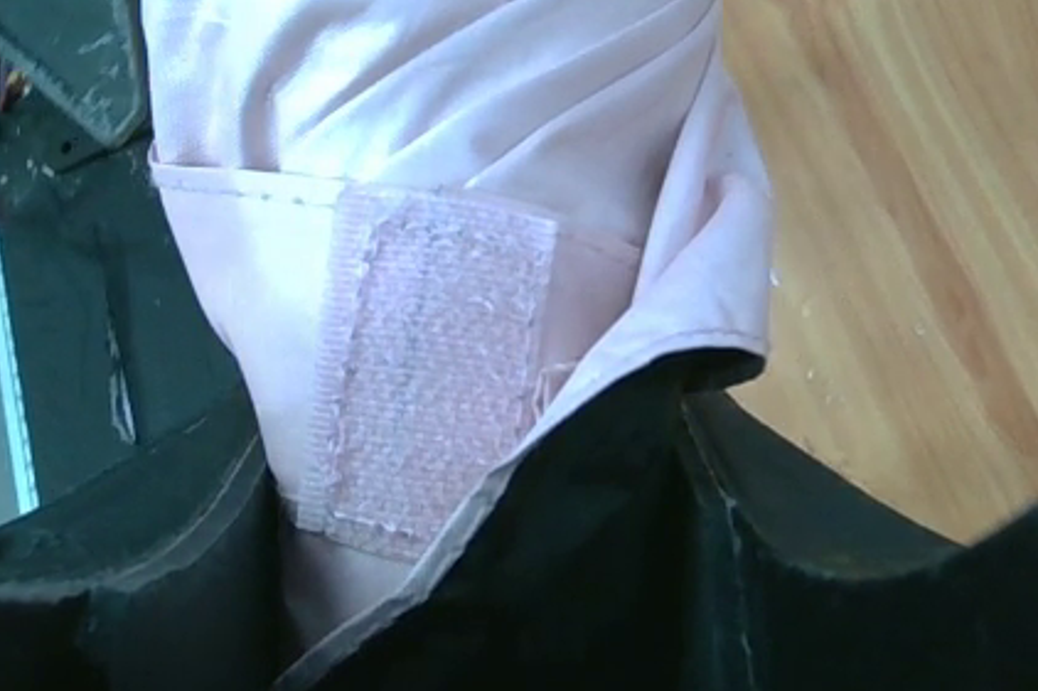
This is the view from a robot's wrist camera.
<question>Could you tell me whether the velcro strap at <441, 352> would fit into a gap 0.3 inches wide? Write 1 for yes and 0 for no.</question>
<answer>0</answer>
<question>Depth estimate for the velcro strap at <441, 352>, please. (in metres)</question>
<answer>Around 0.090 metres.</answer>
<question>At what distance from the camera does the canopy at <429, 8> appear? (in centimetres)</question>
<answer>Around 9.0 centimetres.</answer>
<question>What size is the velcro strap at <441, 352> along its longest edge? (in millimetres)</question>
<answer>Around 32 millimetres.</answer>
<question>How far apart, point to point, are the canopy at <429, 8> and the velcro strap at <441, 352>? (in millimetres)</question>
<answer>Around 29 millimetres.</answer>
